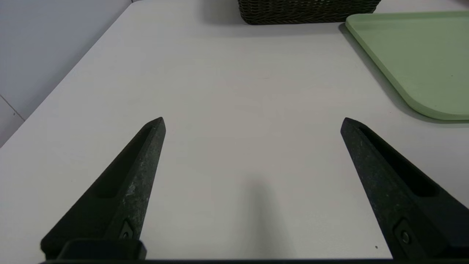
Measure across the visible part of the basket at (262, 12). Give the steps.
Physical span: about 23.2 cm
Edge pixels: (240, 12), (372, 12)
Span in pixels = 372 - 240 = 132 px
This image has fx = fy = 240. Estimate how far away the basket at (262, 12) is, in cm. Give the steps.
Distance from the camera = focal length * physical span / span in pixels = 240 * 23.2 / 132 = 42.2 cm
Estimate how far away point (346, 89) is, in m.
0.29
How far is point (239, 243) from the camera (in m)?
0.17
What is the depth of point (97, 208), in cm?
6.9
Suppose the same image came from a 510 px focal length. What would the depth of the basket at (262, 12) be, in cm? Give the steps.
Distance from the camera = focal length * physical span / span in pixels = 510 * 23.2 / 132 = 89.6 cm
